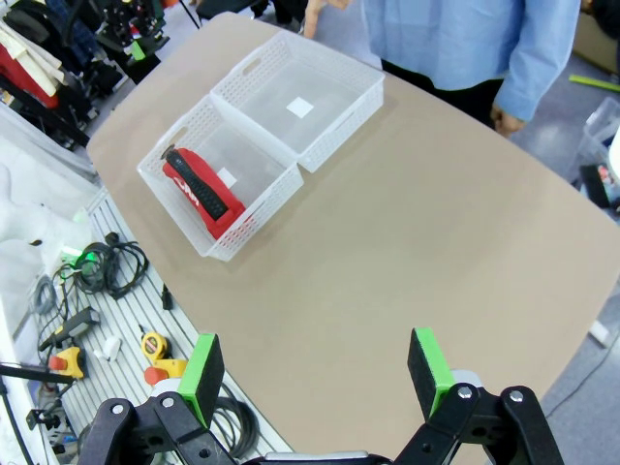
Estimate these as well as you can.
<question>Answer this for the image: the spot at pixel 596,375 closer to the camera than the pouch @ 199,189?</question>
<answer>no</answer>
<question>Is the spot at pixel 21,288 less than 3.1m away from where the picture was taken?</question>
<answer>yes</answer>
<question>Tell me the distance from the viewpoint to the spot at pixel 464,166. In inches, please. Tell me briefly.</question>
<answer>The camera is separated from the spot at pixel 464,166 by 20.8in.</answer>
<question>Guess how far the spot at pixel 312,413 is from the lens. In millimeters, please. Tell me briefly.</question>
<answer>The depth of the spot at pixel 312,413 is 470mm.</answer>
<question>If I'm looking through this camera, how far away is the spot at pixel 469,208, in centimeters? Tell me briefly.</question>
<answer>The estimated depth of the spot at pixel 469,208 from the camera is 50.5cm.</answer>
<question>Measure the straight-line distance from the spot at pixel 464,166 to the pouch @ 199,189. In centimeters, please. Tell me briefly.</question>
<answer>A string stretched from the spot at pixel 464,166 to the pouch @ 199,189 would measure 43.0cm.</answer>
